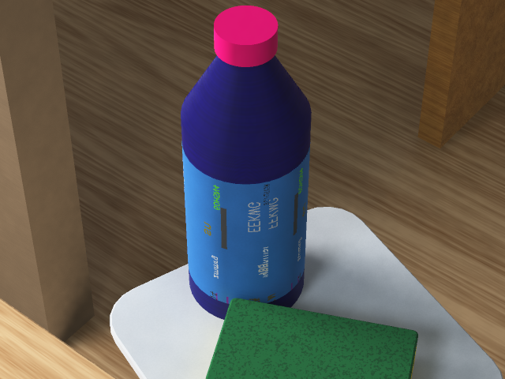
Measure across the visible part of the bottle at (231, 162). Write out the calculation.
Actual span ≈ 6.3 cm
Opposite edges: (183, 164), (308, 159)
Apparent span = √((308 - 183)² + (164 - 159)²) = 125 px
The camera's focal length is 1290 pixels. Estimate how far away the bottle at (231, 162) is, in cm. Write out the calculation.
Depth = focal length · actual span / apparent span = 1290 · 6.3 / 125 = 65.0 cm
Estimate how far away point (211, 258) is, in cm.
67.4
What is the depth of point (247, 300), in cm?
68.3
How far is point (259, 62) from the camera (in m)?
0.598
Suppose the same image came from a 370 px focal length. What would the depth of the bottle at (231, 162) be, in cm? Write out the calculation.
Depth = focal length · actual span / apparent span = 370 · 6.3 / 125 = 18.6 cm
